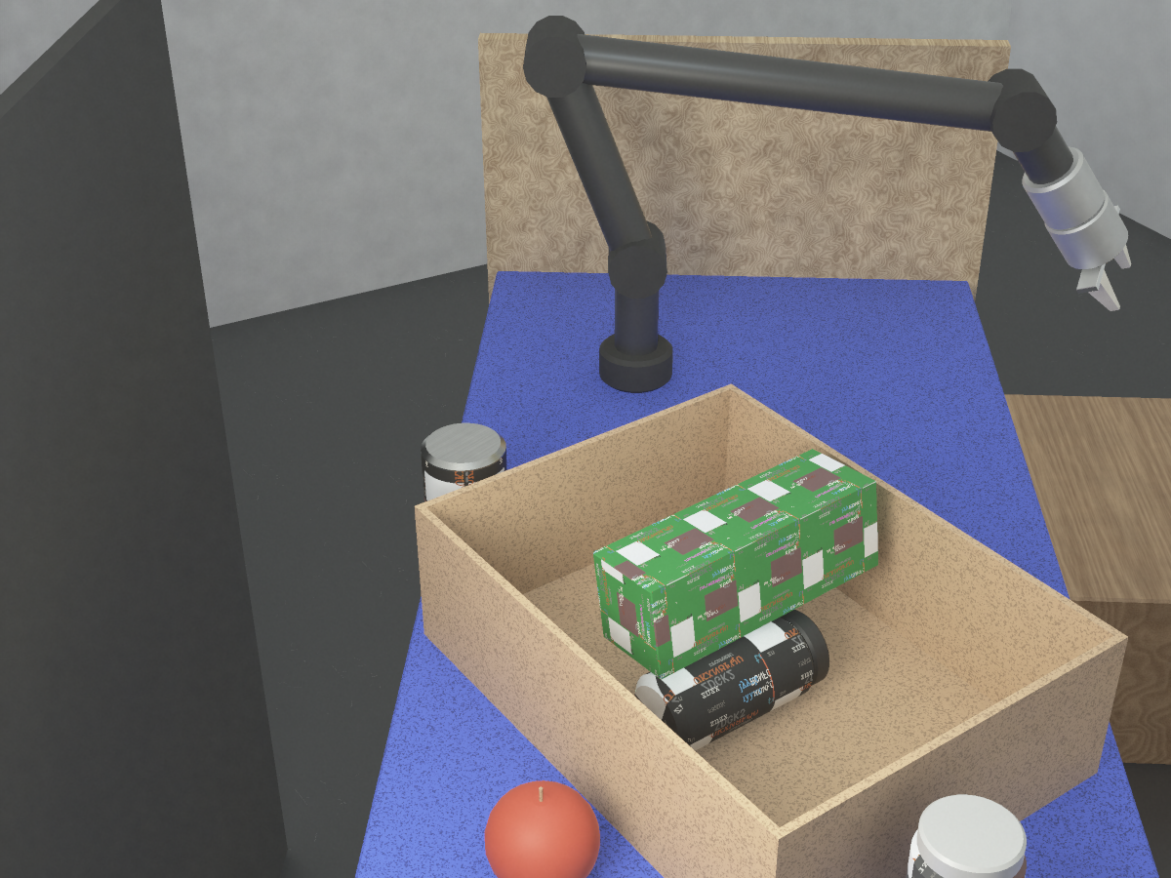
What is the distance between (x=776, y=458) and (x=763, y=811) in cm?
31.9

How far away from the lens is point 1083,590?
7.481 feet

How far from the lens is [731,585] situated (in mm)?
1088

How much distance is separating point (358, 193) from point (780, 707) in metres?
2.691

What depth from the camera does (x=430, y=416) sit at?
129.83 inches

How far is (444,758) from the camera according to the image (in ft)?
3.638

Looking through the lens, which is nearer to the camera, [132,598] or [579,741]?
[579,741]

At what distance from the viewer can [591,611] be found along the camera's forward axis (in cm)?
124.1

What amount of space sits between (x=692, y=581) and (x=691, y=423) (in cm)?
24.9

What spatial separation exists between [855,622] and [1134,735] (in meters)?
1.356

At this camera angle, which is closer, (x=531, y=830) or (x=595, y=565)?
(x=531, y=830)

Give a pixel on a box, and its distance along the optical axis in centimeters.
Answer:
(736, 561), 108.3 centimeters

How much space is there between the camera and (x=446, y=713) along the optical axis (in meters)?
1.148

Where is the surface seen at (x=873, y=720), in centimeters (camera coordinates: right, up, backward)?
(20.6, -20.1, -113.5)

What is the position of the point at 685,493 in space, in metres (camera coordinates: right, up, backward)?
(0.083, -0.045, -1.323)

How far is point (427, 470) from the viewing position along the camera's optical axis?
1218mm

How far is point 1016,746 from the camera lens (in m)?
1.005

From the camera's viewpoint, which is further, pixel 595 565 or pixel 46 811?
pixel 46 811
